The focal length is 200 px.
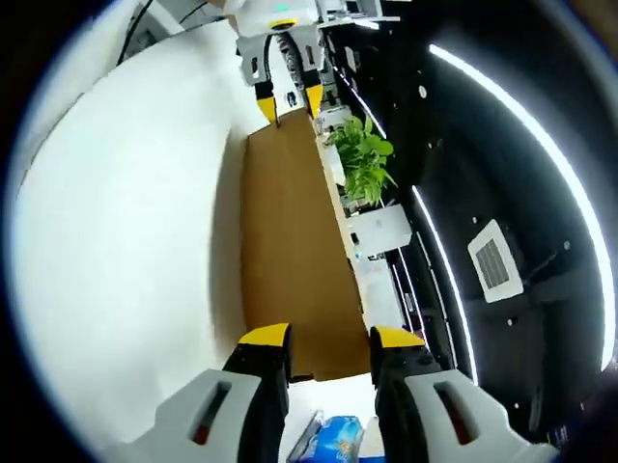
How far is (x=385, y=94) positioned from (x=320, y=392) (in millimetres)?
4959

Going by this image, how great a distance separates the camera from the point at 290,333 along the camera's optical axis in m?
0.10

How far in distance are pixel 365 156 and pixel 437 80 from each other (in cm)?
271.5

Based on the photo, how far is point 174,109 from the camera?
10.7 cm

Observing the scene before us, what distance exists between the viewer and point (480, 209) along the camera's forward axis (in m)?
2.19

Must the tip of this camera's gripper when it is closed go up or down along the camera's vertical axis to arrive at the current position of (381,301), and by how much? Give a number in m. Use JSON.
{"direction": "down", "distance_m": 0.344}

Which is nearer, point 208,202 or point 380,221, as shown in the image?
point 208,202

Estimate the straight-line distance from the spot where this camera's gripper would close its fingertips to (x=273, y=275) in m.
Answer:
0.06

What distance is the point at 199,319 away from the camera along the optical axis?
0.331 ft

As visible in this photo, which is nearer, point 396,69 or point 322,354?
point 322,354

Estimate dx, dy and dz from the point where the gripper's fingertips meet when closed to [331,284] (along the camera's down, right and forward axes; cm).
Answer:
(-2.3, -0.7, 0.3)

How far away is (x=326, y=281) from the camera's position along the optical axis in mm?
132

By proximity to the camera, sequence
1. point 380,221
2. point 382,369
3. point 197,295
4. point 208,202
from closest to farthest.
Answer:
1. point 382,369
2. point 197,295
3. point 208,202
4. point 380,221

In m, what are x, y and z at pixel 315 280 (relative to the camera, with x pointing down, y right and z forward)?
(0.030, -0.007, 0.135)

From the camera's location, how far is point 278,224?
0.541ft

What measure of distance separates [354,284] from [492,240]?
266.9 cm

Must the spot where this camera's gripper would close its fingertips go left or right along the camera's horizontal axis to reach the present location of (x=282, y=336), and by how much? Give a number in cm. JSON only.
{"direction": "left", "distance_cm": 3.3}

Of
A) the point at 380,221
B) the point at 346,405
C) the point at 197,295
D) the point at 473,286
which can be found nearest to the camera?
the point at 197,295

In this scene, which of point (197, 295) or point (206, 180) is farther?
point (206, 180)

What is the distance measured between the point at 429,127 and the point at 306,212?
11.861ft

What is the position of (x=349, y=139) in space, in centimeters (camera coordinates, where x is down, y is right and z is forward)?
(-37.1, 9.2, 72.1)

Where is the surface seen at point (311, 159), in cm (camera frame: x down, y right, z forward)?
(-7.1, -1.3, 18.2)

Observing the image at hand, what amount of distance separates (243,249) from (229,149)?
0.12 m

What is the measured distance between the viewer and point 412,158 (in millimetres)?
3735

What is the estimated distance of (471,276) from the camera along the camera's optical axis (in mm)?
2705

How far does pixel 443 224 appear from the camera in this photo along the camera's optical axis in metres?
3.35

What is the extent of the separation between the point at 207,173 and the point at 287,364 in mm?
158
